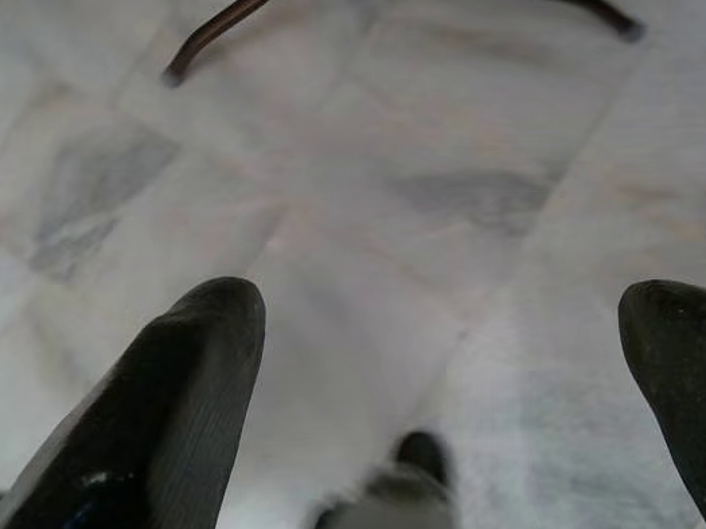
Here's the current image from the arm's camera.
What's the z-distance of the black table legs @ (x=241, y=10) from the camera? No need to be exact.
68 centimeters.
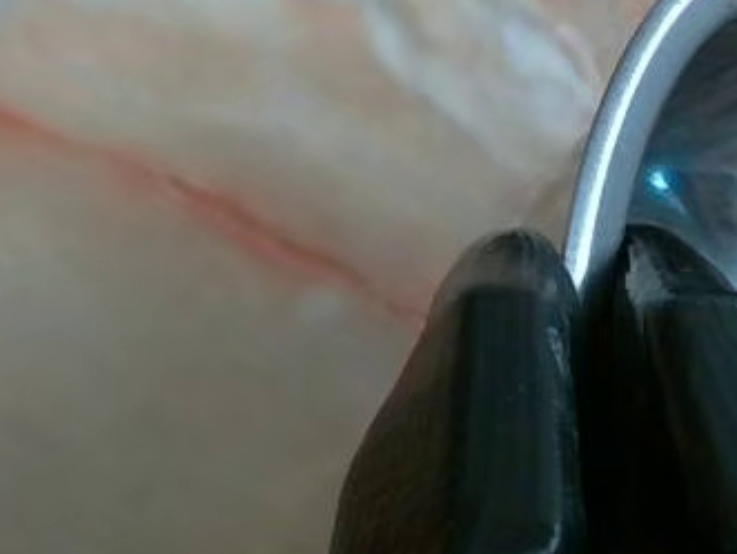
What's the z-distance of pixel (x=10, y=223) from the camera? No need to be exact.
17 centimeters.
